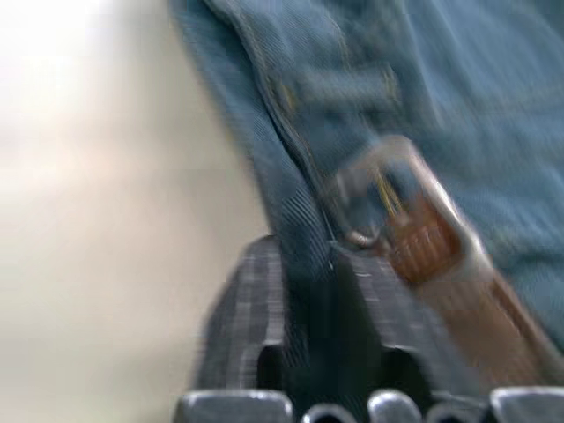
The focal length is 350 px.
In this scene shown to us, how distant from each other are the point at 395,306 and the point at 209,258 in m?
0.056

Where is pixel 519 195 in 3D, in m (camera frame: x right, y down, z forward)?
(0.091, -0.006, 0.131)

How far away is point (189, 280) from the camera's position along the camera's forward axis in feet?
0.322

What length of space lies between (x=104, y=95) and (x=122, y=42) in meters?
0.026

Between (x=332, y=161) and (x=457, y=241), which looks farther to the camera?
(x=332, y=161)

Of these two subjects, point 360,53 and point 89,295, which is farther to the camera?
point 360,53

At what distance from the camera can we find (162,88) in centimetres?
12.2

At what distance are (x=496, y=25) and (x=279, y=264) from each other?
191mm

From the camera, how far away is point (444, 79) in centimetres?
14.4

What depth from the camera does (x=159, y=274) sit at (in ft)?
0.319

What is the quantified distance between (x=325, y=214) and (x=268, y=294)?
43mm

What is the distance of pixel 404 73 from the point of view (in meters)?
0.132

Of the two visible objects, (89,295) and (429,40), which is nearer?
(89,295)

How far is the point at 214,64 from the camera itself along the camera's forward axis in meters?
0.117

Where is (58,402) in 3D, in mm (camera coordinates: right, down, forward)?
(-52, 44, 79)

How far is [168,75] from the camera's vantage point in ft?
0.409

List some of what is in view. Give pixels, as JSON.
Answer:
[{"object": "buckle", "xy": [388, 190]}]

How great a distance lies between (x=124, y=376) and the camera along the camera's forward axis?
0.085 metres
